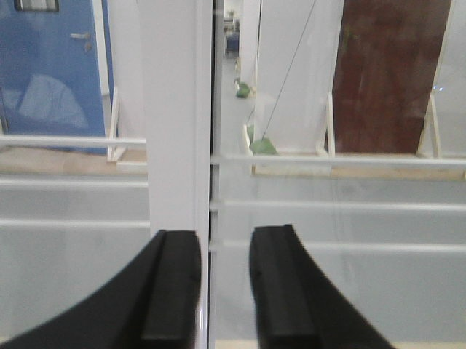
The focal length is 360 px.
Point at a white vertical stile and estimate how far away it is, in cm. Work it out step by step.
Pixel: (175, 110)
Edge pixels: (148, 174), (209, 174)
Size in pixels = 209 − 148 = 61 px
Real size ≈ 7.9 cm
Distance from the camera = focal length × real size ÷ size in pixels = 360 × 7.9 ÷ 61 = 46.6 cm
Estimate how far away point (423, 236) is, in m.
0.516
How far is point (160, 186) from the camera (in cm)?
46.6
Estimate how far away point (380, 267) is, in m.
0.538
